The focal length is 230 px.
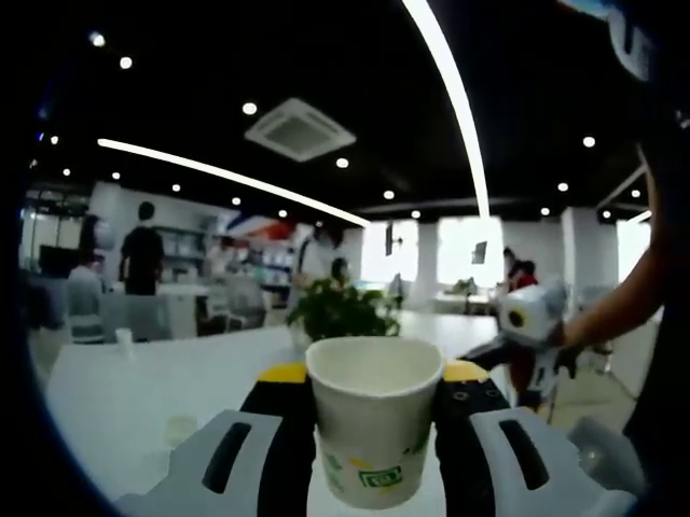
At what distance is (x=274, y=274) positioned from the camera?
18.730 feet

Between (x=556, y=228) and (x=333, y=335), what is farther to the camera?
(x=556, y=228)

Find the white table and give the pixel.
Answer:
(140,388)

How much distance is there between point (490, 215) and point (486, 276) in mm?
1467

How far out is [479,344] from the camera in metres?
1.01

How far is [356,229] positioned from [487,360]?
22.125 feet

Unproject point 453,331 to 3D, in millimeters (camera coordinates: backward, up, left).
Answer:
(-1291, -407, -517)

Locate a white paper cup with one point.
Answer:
(374, 415)

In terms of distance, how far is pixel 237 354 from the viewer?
729 millimetres

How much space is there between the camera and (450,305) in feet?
10.44

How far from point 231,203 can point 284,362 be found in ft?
17.80

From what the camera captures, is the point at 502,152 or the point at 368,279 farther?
the point at 368,279

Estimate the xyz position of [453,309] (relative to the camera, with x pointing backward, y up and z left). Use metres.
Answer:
(-3.147, -0.662, -1.237)

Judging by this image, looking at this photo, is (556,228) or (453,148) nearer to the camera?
(453,148)

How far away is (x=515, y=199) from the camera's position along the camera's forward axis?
12.650 ft

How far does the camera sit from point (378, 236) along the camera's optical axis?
650.2 centimetres

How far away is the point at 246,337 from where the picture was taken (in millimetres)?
952

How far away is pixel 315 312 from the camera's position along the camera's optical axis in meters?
0.73

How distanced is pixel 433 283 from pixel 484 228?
186.1cm

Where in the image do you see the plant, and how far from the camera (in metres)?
(336, 310), 0.709 metres
